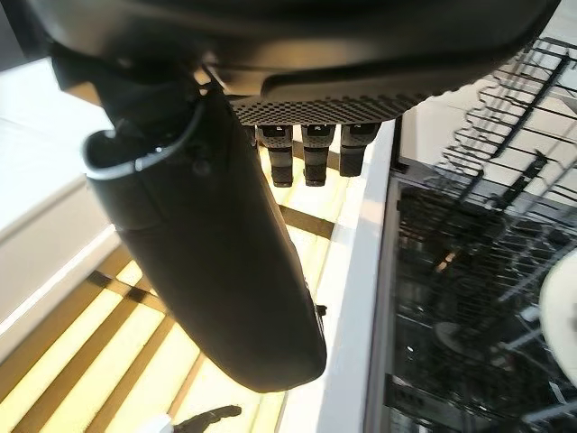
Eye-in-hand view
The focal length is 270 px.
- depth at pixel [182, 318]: 7 cm
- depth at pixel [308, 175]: 19 cm
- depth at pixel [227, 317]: 6 cm
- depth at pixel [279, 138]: 14 cm
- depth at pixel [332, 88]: 6 cm
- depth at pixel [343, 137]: 15 cm
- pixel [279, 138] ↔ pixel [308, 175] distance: 5 cm
